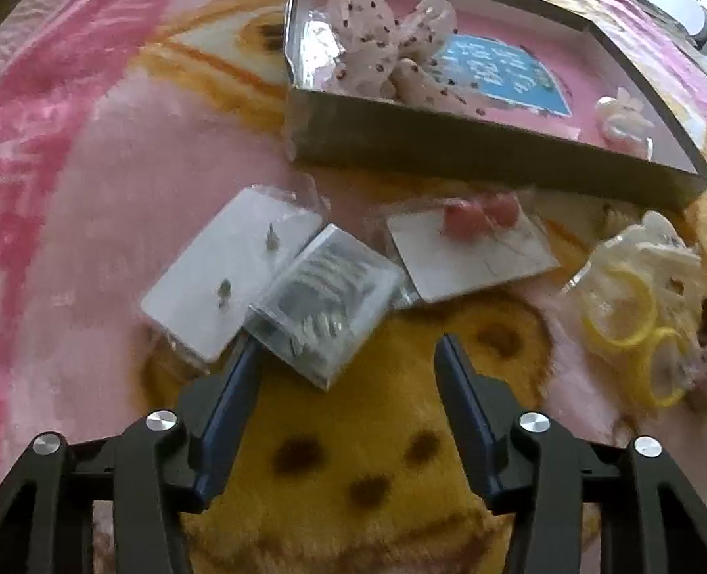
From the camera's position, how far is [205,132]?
177 mm

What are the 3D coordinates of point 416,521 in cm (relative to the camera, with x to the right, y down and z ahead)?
(2.0, 7.5, 11.3)

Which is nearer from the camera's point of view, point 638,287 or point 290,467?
point 290,467

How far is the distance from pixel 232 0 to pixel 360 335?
28.4 cm

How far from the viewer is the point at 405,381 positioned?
0.136m

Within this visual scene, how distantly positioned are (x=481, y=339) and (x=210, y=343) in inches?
3.84

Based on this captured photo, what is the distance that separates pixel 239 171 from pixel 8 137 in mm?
149

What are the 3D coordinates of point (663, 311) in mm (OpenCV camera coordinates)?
(139, 15, 143)

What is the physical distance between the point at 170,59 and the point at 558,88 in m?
0.280

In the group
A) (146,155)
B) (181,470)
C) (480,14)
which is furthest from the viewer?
(480,14)

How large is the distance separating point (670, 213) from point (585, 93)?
0.400 ft

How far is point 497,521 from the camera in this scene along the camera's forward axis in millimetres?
116

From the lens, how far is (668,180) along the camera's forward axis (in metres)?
0.195

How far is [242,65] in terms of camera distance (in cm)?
20.7

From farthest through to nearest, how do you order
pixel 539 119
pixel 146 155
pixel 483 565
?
pixel 539 119 > pixel 146 155 > pixel 483 565

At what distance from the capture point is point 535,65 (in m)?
0.264

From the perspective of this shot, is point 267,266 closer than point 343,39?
Yes

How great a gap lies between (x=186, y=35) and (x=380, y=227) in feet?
0.644

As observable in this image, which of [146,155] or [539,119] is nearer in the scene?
[146,155]

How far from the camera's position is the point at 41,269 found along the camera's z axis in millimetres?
130

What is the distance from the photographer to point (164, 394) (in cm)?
11.9

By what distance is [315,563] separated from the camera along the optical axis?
4.02 inches

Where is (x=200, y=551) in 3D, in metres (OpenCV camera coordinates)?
(-0.045, 0.081, 0.097)
